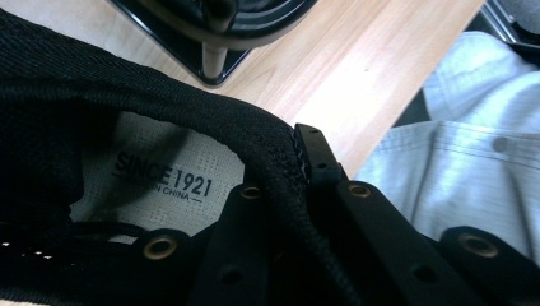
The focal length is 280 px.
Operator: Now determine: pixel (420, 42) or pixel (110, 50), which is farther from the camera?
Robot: pixel (420, 42)
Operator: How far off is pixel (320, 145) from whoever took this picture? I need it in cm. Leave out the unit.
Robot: 9.9
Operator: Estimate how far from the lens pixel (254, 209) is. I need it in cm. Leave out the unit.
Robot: 7.4
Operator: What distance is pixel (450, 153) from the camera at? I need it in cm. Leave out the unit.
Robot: 30.0
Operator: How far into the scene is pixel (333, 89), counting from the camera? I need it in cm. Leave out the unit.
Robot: 26.1
